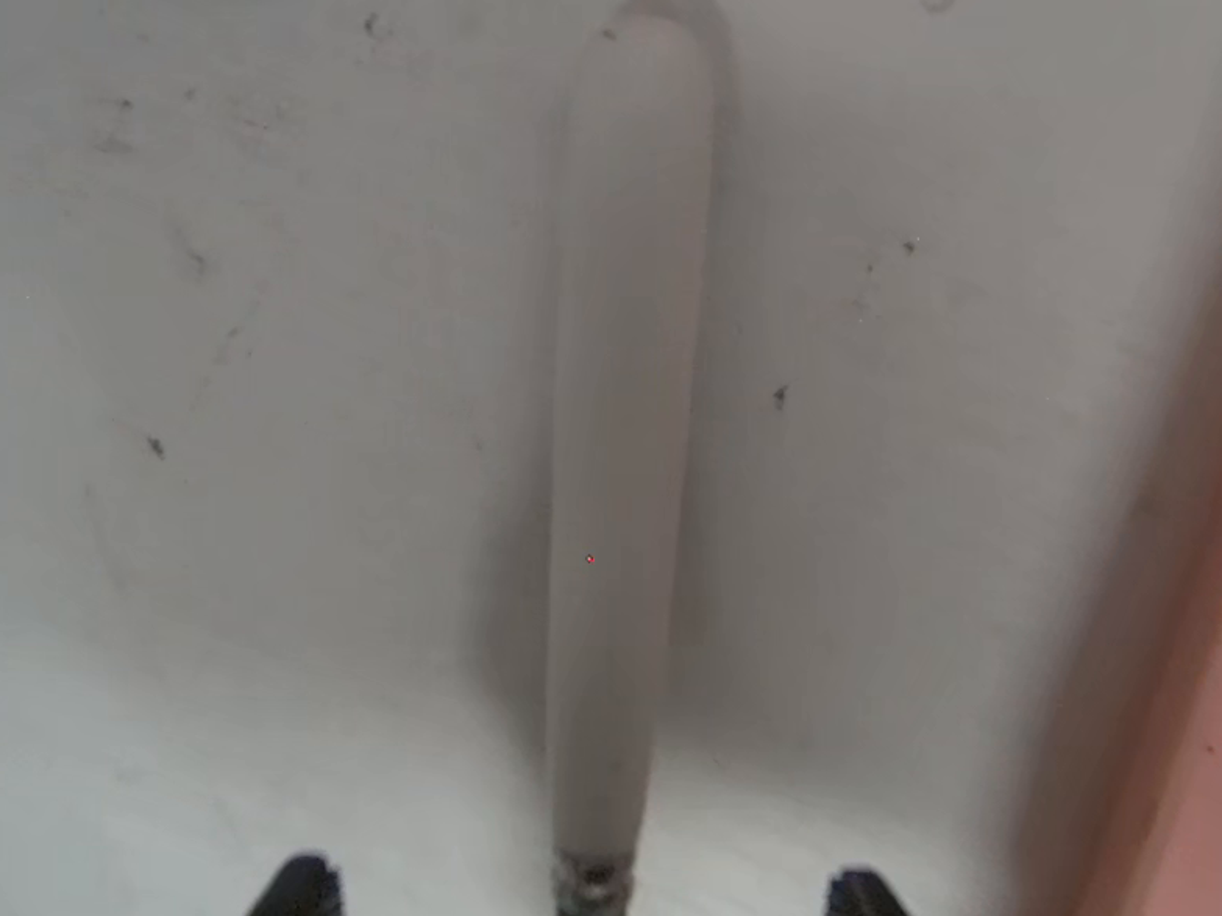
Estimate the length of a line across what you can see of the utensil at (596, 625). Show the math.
Actual size ≈ 1.4 cm
Endpoints: (549, 622), (669, 631)
Apparent size = √((669 − 549)² + (631 − 622)²) = 120 px
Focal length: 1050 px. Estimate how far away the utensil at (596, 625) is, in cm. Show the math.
Depth = focal length × actual size / apparent size = 1050 × 1.4 / 120 = 12.2 cm
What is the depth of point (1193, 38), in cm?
11.7
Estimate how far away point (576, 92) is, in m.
0.12
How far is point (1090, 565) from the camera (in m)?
0.12
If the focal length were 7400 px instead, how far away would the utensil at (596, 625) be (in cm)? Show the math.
Depth = focal length × actual size / apparent size = 7400 × 1.4 / 120 = 86.3 cm
